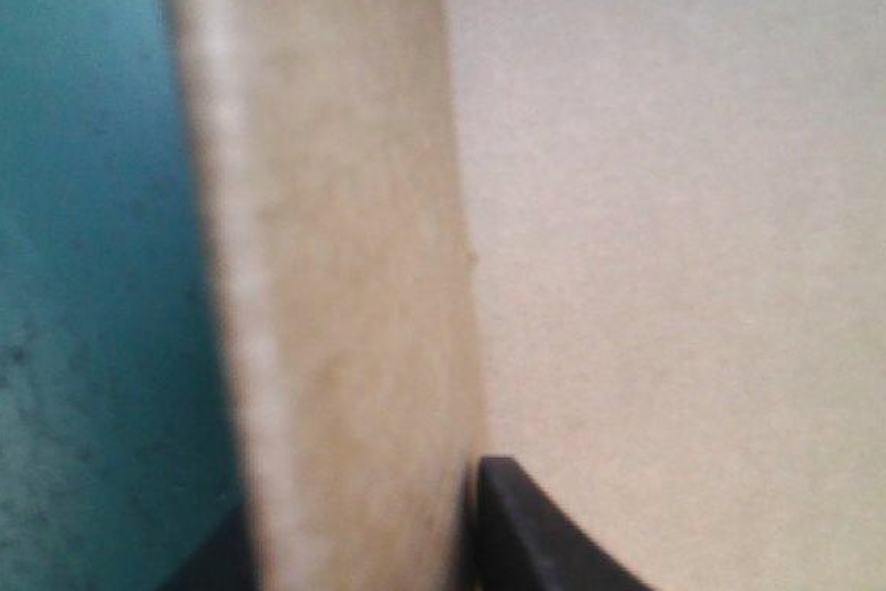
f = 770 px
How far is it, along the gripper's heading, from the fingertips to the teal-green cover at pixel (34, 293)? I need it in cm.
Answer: 6.5 cm
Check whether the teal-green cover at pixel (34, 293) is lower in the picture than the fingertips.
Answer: no
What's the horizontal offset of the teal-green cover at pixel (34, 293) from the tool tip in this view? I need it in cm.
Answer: left by 8.0 cm
